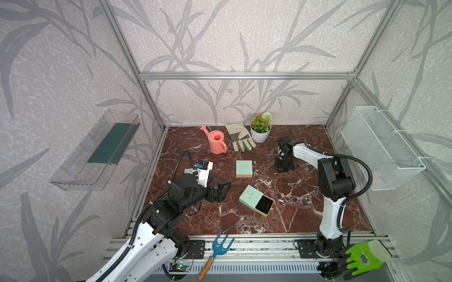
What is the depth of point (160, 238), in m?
0.487
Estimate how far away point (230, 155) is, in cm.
107.6
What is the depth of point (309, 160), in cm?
65.2
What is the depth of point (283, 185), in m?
0.950
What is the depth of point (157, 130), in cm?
122.3
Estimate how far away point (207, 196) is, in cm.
61.7
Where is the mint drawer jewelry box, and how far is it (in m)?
(262, 204), 0.841 m
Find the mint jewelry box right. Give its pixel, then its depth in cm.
(244, 169), 97.6 cm
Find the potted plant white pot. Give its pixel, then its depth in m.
(260, 126), 1.023 m
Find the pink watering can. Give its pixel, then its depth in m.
(217, 145), 1.023 m
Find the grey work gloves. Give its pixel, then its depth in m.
(242, 141), 1.132 m
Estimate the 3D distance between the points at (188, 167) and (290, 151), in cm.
59.6
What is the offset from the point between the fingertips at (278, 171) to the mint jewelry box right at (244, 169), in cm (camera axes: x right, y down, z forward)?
-19.9, -1.9, -1.6
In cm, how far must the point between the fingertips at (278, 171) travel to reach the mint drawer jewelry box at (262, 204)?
23.2
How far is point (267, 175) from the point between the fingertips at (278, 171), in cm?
6.9
